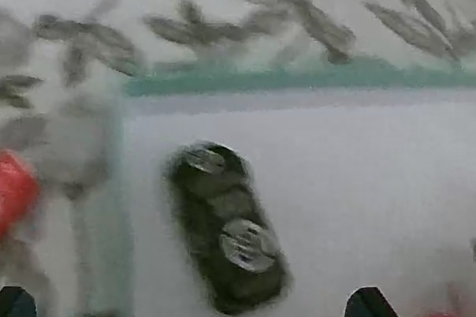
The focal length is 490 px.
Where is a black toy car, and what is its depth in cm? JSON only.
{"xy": [235, 252], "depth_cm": 17.9}
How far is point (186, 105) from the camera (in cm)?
22.4
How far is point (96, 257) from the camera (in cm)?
20.4
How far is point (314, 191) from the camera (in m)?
0.223
